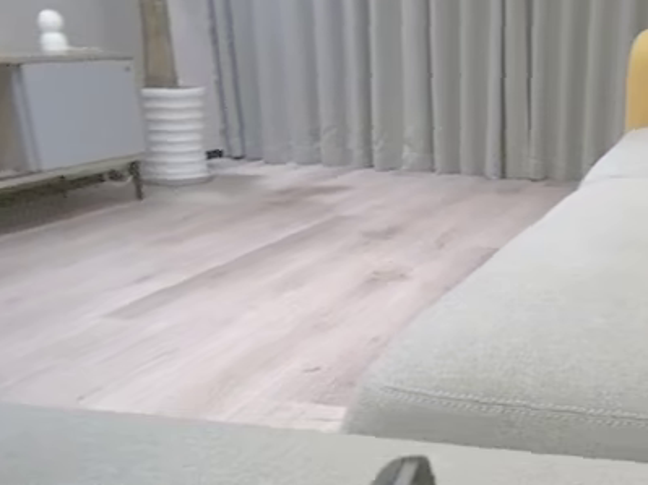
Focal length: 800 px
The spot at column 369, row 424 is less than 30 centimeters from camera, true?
No
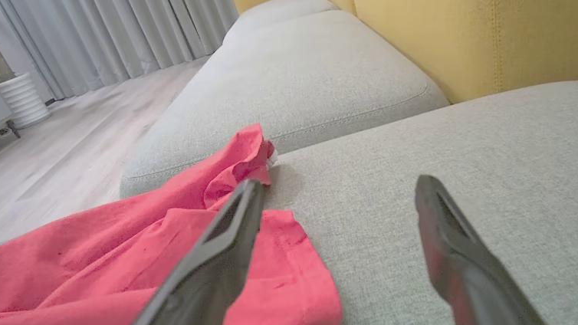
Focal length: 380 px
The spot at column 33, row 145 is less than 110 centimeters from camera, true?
No
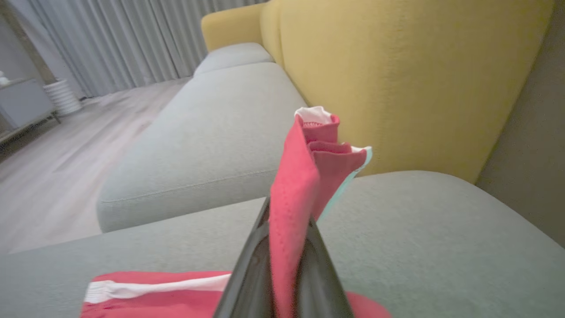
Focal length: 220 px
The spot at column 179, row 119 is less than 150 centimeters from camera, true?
Yes
